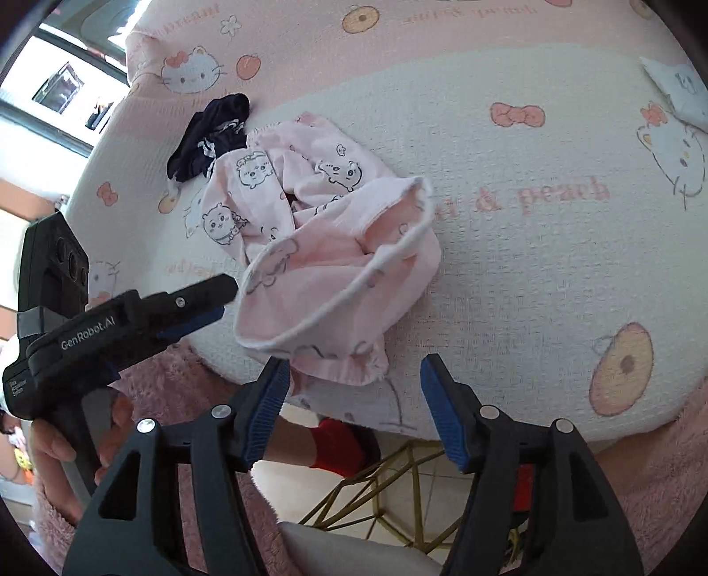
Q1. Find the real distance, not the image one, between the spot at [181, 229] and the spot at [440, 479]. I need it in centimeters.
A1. 69cm.

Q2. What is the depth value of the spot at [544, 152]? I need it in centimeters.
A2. 15cm.

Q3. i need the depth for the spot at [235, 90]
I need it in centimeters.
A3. 43cm.

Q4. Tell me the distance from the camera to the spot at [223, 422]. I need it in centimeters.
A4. 6cm.

